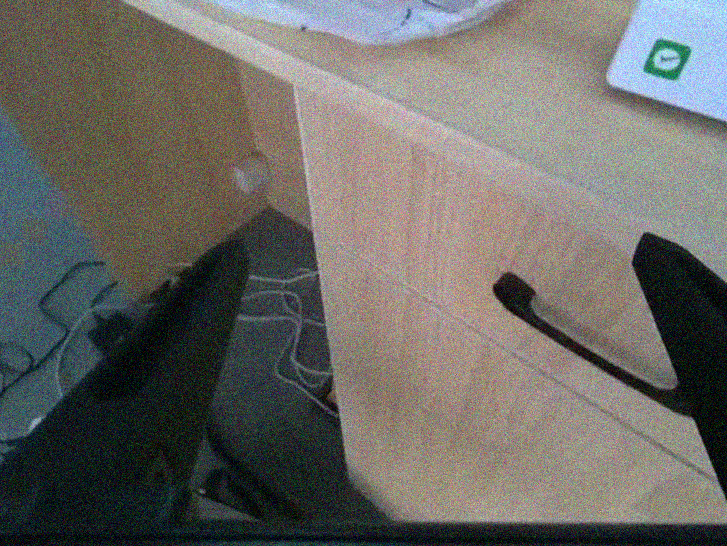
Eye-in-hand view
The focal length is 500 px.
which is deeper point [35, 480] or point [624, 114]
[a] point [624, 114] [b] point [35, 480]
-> [a]
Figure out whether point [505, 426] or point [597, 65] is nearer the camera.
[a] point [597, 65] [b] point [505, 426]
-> [a]
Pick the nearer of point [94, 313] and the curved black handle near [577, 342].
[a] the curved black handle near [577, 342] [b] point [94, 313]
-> [a]
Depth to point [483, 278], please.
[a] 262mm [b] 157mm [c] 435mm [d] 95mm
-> [a]
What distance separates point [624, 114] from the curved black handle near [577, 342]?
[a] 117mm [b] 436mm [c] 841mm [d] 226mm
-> [a]
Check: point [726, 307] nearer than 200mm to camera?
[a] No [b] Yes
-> [b]
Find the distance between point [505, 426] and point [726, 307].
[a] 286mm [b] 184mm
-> [a]
